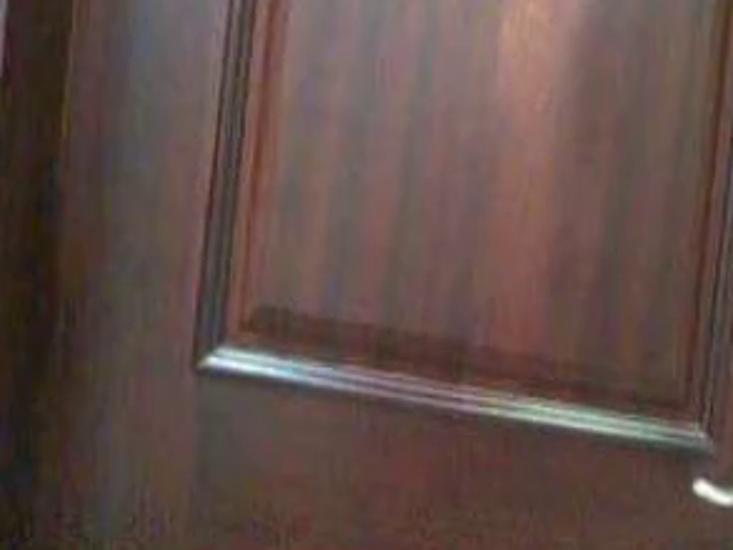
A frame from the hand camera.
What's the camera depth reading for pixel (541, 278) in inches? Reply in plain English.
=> From the lens, pixel (541, 278) is about 26.4 inches away.
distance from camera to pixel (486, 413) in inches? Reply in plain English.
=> Looking through the camera, pixel (486, 413) is about 26.3 inches away.
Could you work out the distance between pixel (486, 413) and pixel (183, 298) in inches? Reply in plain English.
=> Going straight from pixel (486, 413) to pixel (183, 298) covers 10.0 inches.
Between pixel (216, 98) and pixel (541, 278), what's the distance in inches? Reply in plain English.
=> The distance of pixel (216, 98) from pixel (541, 278) is about 11.2 inches.
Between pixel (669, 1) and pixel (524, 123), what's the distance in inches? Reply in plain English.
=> Pixel (524, 123) lies at a distance from pixel (669, 1) of about 5.9 inches.
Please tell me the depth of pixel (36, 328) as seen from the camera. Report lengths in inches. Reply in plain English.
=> Pixel (36, 328) is at a depth of 26.3 inches.
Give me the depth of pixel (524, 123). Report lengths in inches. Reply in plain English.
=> In camera coordinates, pixel (524, 123) has a depth of 26.6 inches.
